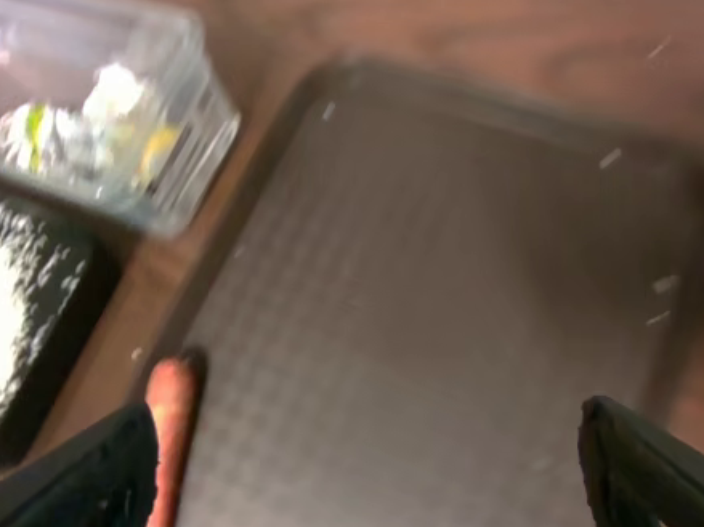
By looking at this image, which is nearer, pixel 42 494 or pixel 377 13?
pixel 42 494

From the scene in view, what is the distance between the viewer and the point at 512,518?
0.285 m

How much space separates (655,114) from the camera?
341 millimetres

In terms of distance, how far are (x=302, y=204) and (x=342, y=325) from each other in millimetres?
94

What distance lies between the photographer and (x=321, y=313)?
1.128ft

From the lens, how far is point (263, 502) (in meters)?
0.314

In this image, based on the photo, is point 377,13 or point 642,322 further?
point 377,13

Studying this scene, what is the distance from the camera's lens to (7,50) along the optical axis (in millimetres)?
479

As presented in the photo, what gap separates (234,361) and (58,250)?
17.4cm

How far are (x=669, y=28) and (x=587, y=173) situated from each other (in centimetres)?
13.0

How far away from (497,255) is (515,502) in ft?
0.473

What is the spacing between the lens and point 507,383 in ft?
1.007

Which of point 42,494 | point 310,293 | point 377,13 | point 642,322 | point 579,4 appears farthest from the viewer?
point 377,13

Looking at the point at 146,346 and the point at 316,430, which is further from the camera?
the point at 146,346

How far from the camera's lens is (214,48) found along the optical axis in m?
0.437

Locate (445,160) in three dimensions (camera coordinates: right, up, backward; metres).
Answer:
(0.065, 0.072, -0.361)

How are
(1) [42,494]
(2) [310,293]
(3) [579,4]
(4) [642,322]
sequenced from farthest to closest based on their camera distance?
(3) [579,4]
(2) [310,293]
(4) [642,322]
(1) [42,494]

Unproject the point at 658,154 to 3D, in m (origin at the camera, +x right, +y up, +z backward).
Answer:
(0.199, 0.071, -0.332)

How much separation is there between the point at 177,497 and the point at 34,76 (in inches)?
15.32

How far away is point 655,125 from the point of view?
33.8cm

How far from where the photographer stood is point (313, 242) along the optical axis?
0.360 meters

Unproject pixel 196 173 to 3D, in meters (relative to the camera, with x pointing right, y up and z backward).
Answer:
(-0.109, 0.063, -0.364)

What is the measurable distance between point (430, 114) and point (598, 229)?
14.0 centimetres
